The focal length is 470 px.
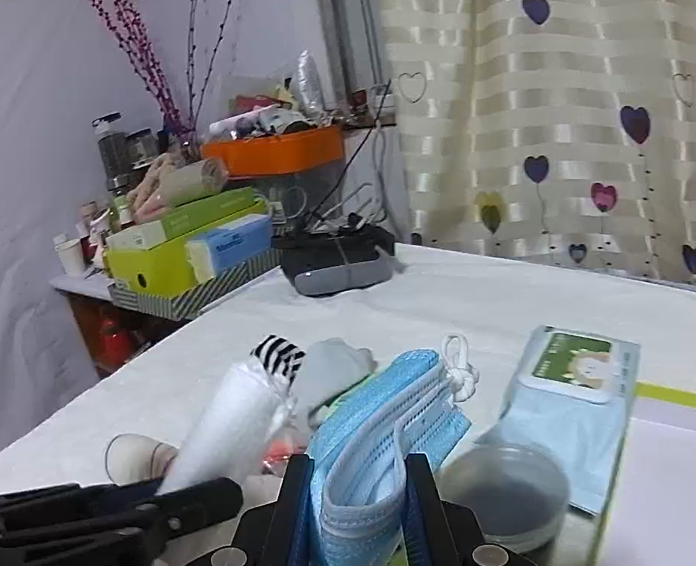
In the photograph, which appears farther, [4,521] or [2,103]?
[2,103]

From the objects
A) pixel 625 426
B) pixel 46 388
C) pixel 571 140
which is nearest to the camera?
pixel 625 426

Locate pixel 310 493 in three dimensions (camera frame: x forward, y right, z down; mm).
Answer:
(101, -9, 49)

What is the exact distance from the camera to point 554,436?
0.24 meters

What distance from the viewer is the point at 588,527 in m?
0.23

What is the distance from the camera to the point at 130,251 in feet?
2.26

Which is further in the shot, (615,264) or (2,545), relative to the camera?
(615,264)

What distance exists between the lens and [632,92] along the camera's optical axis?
1.959ft

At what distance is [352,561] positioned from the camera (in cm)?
10.0

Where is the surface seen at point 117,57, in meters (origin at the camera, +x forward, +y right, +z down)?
(1.078, -0.632, -0.652)

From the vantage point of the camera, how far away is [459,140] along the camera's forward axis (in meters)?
0.73

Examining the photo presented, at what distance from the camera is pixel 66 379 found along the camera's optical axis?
111.7 centimetres

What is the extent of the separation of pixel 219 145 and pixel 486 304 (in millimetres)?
669

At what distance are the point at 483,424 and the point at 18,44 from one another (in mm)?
1339

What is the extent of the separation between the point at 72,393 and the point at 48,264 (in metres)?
0.37

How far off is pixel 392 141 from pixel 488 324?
0.57 metres

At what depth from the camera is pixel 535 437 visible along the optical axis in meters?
0.24

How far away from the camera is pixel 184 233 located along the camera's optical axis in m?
0.71

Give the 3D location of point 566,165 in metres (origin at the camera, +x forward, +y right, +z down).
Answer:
(0.680, 0.349, -0.200)

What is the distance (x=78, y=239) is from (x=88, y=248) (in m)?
0.03

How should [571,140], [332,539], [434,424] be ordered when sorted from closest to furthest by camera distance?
[332,539] < [434,424] < [571,140]

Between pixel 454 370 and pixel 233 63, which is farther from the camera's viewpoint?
pixel 233 63

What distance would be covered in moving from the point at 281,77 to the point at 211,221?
431 mm
